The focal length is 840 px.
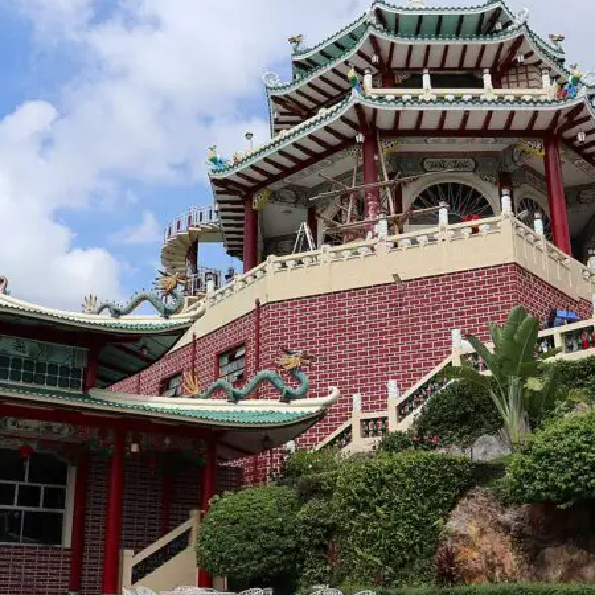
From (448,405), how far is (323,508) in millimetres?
3491

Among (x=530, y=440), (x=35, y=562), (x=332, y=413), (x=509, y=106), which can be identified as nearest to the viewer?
(x=530, y=440)

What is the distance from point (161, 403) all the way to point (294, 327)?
682cm

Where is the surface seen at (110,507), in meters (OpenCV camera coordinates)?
(-3.59, 4.02, 15.81)

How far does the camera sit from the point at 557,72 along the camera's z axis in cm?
3133

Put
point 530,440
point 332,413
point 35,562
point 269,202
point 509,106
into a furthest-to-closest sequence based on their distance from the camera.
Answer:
point 269,202 → point 509,106 → point 332,413 → point 35,562 → point 530,440

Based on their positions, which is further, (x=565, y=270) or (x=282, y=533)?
(x=565, y=270)

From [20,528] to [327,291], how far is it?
419 inches

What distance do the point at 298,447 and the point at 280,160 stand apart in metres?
11.5

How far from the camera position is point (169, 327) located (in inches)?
688

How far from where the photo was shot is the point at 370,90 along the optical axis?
2647cm

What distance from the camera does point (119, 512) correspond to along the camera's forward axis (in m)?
15.8

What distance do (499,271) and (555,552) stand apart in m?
9.90

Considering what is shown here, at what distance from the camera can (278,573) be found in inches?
610

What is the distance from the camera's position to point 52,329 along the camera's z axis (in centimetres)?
1711

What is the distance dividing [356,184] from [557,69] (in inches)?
358

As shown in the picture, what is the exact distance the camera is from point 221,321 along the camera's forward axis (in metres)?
26.7

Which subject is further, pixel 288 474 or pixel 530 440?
pixel 288 474

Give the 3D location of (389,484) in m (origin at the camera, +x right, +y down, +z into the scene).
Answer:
(1.65, 3.35, 14.92)

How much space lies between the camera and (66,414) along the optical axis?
15.9 meters

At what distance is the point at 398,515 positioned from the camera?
14567 millimetres

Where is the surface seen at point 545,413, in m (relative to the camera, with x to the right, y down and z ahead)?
(4.59, 2.15, 15.54)

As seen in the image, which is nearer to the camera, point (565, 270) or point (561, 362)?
point (561, 362)
